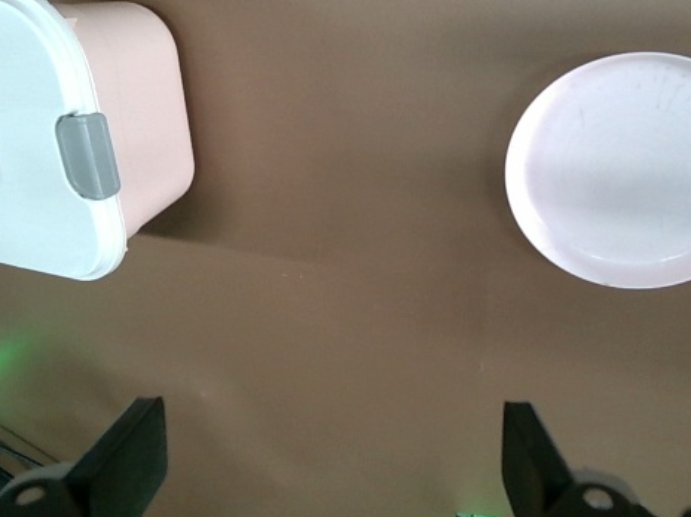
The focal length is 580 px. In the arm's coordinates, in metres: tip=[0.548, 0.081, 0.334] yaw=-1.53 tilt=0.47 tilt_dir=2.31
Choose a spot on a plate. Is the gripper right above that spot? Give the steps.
Plate: pixel (644, 159)
Where the gripper would land: (515, 119)
Error right in the image ~ 0.097 m
Error up in the image ~ -0.021 m
Image right, in the arm's axes = (cos(yaw), sin(yaw)) = (cos(-1.53), sin(-1.53)) = (0.041, -0.999)
Image up, in the arm's axes = (-sin(yaw), cos(yaw)) = (0.999, 0.041)
Move = error right * image right + error up * image up = 0.097 * (0.041, -0.999) + (-0.021) * (0.999, 0.041) = (-0.017, -0.098) m
New position = tip + move = (0.548, 0.081) + (-0.017, -0.098) = (0.531, -0.017) m
Length of the move = sqrt((-0.017)**2 + (-0.098)**2) = 0.099 m
Lined up (within 0.02 m)? 0.099 >= 0.02, so no
